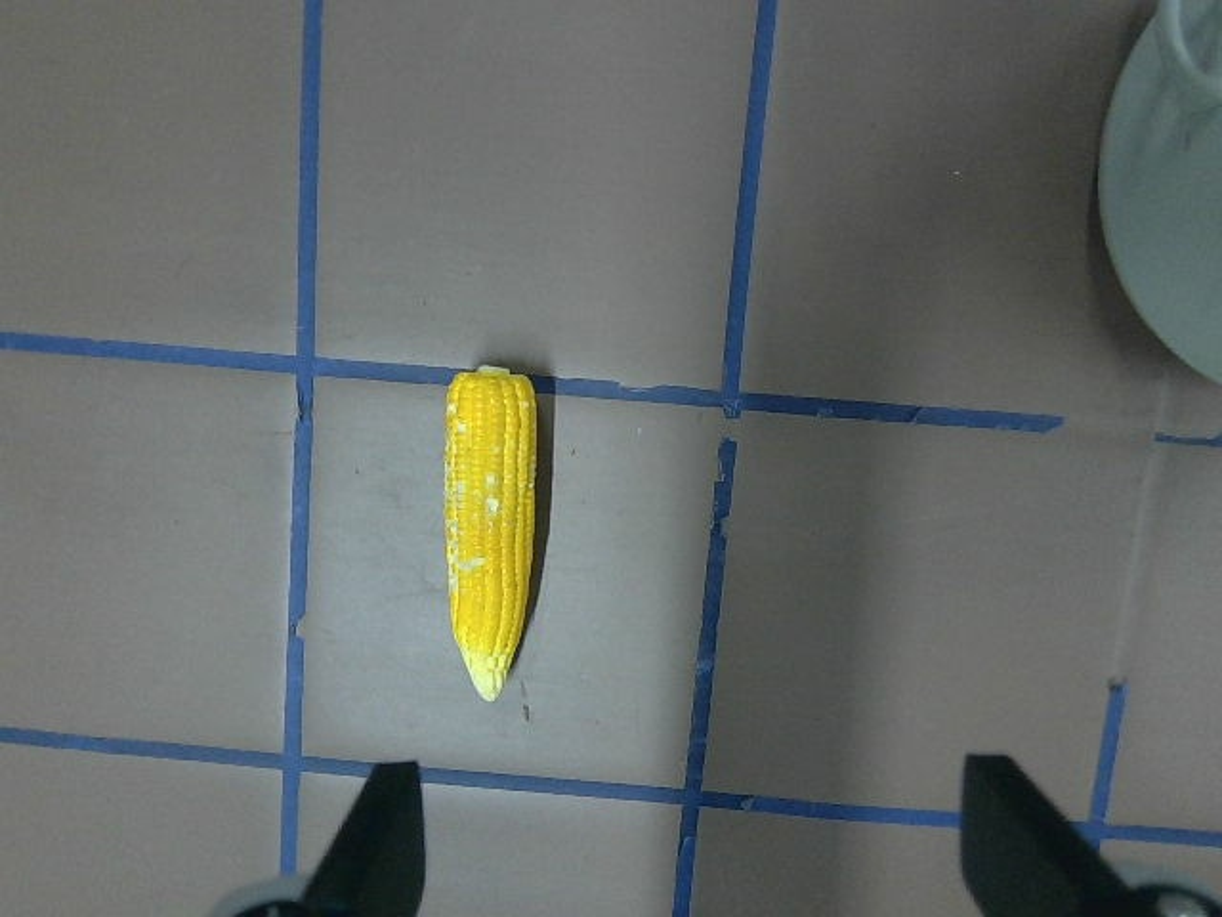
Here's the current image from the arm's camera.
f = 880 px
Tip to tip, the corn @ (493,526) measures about 19.2 centimetres.
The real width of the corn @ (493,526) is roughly 4.9 centimetres.
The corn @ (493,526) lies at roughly 47.8 centimetres from the camera.
